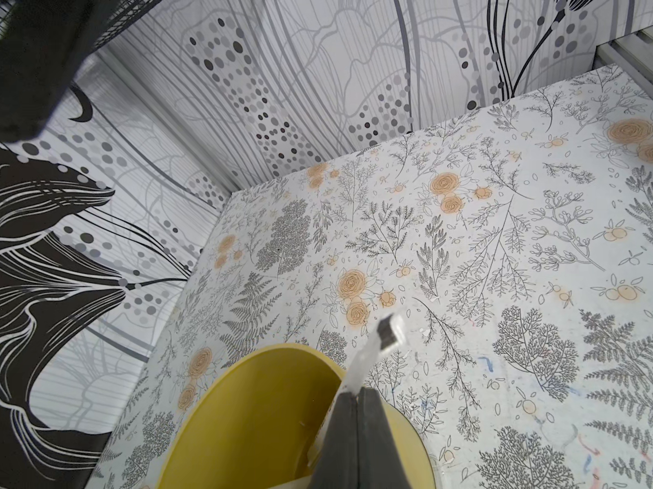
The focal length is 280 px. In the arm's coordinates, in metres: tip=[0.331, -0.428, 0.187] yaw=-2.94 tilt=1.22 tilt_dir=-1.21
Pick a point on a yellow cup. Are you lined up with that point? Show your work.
Yellow cup: at (247, 435)
Going straight down, the gripper lands at: (444, 458)
Gap right in the picture ≈ -0.096 m
Gap up in the picture ≈ 0.004 m
Picture right, in the arm's axes = (cos(yaw), sin(yaw)) = (cos(-2.94), sin(-2.94)) = (-0.980, -0.200)
Picture up, in the arm's axes = (-sin(yaw), cos(yaw)) = (0.200, -0.980)
Move = gap right * picture right + gap up * picture up = -0.096 * (-0.980, -0.200) + 0.004 * (0.200, -0.980) = (0.095, 0.015) m
New position = tip + move = (0.331, -0.428) + (0.095, 0.015) = (0.426, -0.413) m
Distance to move = sqrt(0.095^2 + 0.015^2) = 0.096 m
Lined up (within 0.02 m)? 0.096 >= 0.02, so no
